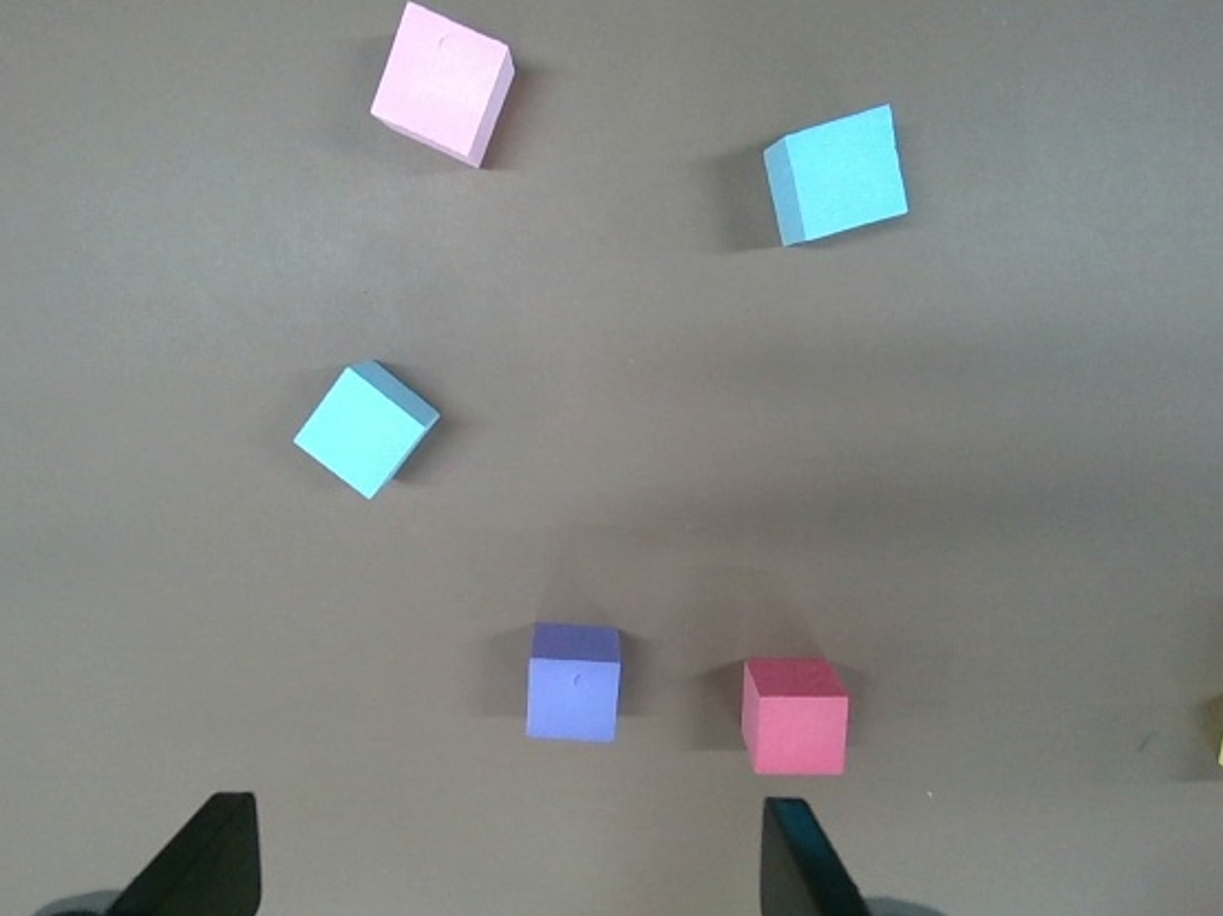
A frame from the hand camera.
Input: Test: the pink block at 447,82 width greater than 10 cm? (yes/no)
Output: no
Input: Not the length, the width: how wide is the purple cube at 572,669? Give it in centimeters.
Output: about 5.9 cm
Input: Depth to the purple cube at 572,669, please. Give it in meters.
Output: about 0.571 m
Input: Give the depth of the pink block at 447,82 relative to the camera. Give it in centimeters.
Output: about 47.7 cm
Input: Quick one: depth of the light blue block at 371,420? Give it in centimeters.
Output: about 52.8 cm
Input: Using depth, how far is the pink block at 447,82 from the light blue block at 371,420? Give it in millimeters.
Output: about 198 mm
